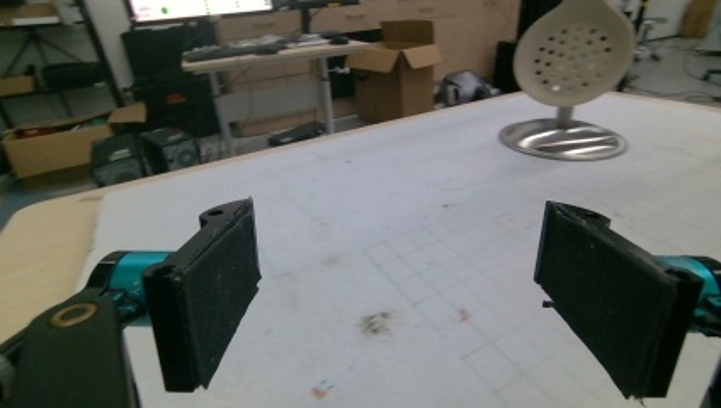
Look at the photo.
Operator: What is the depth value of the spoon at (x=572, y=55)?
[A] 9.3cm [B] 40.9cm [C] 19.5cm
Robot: B
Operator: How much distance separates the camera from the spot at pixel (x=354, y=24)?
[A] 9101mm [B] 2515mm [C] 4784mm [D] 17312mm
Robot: B
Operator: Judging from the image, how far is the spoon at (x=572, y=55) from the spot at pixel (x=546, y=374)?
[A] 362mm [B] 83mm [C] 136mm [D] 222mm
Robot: A
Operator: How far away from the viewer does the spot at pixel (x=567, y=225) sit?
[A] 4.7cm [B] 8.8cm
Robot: B
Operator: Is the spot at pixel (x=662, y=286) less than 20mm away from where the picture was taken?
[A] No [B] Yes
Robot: A
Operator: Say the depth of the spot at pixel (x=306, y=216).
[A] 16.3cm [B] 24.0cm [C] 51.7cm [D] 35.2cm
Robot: D
